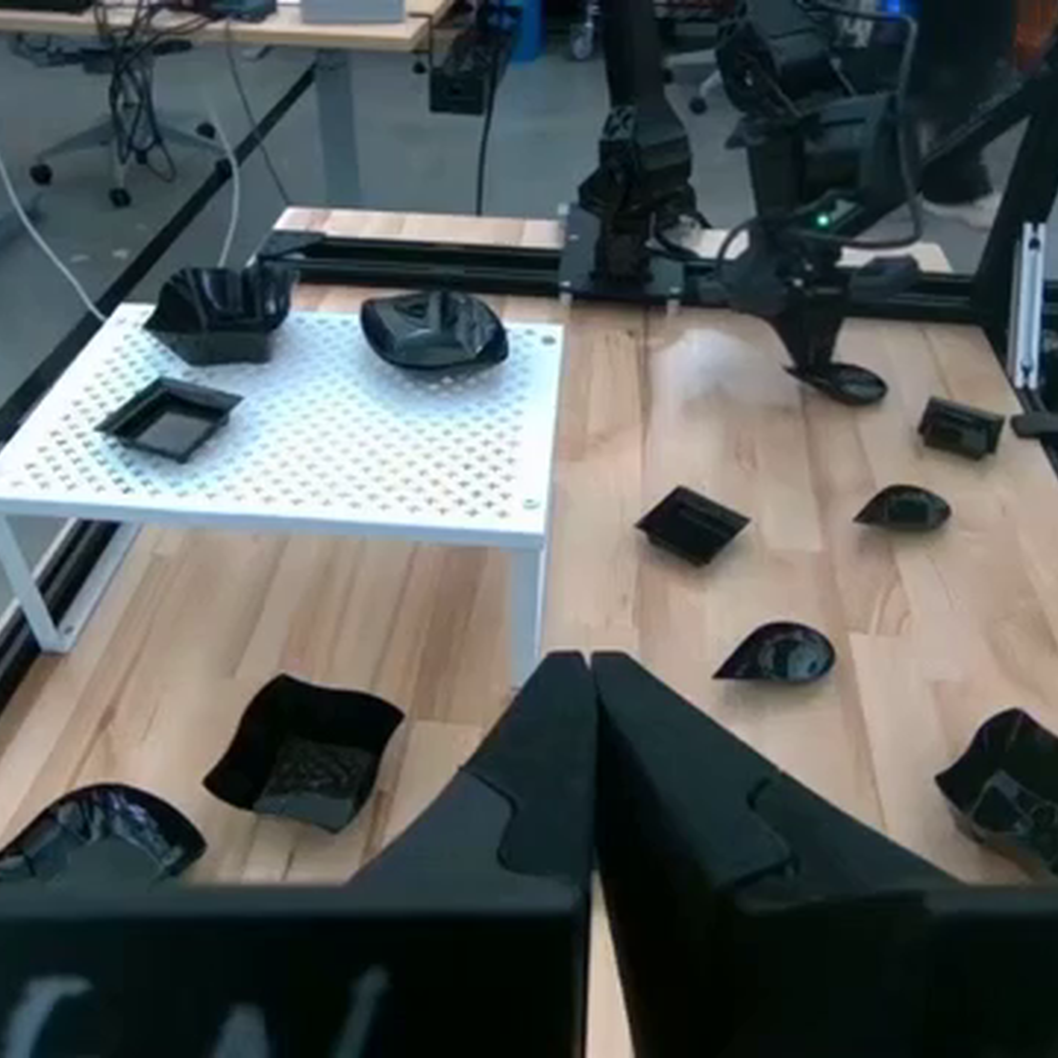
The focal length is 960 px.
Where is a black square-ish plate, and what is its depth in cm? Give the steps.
Position in the image: (301, 762)
Opposite edges: (238, 723), (374, 780)
Size in pixels = sqrt((374 - 238)**2 + (780 - 723)**2) = 147 px
Actual size ~ 8.3 cm
Distance from the camera = focal length * actual size / size in pixels = 960 * 8.3 / 147 = 54.2 cm
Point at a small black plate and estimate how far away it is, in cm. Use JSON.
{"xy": [177, 412], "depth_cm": 55.5}
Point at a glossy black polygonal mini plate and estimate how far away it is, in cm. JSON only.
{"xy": [1044, 803], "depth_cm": 50.6}
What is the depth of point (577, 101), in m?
3.666
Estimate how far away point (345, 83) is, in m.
2.312
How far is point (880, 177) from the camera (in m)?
0.698
